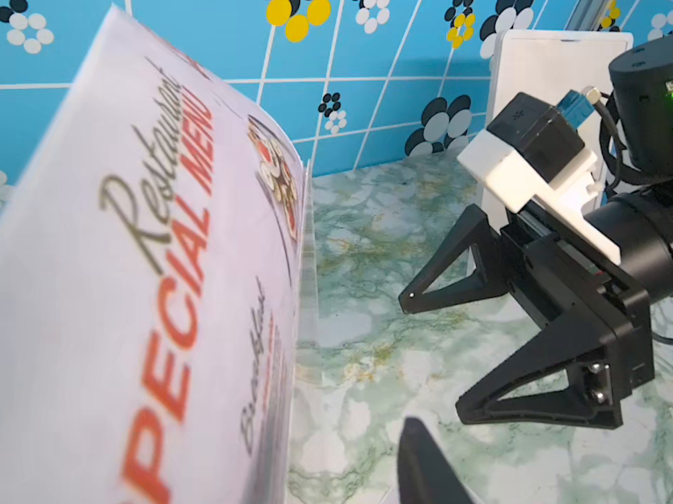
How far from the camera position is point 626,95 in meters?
0.263

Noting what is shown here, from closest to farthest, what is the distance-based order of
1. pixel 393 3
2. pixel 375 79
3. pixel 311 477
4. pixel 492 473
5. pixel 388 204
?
pixel 311 477, pixel 492 473, pixel 393 3, pixel 375 79, pixel 388 204

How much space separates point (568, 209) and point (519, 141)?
1.85 inches

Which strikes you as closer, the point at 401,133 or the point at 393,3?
the point at 393,3

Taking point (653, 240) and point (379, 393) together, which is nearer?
point (653, 240)

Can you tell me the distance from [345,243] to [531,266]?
38.9 cm

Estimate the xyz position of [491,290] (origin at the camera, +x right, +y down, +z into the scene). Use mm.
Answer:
(105, 22, 333)

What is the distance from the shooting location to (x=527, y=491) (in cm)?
48.6

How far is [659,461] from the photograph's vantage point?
0.542 m

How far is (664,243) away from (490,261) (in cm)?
9.3

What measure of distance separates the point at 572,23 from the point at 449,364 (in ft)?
2.025

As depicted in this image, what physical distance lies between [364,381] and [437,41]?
18.43 inches

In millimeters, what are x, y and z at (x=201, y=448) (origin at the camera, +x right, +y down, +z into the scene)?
(-22, 28, 77)

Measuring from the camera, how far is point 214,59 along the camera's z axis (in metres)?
0.518

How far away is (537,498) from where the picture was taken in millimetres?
484

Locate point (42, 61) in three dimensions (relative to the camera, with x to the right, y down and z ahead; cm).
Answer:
(-29.5, -17.9, 42.4)

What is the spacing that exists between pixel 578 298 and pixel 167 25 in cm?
44.7

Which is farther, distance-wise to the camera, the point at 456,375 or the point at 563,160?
the point at 456,375

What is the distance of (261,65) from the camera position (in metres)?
0.556

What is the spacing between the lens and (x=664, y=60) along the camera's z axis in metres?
0.247

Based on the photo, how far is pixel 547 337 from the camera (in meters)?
0.244

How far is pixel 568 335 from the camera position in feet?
0.783

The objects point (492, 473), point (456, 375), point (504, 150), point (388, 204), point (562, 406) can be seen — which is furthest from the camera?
point (388, 204)
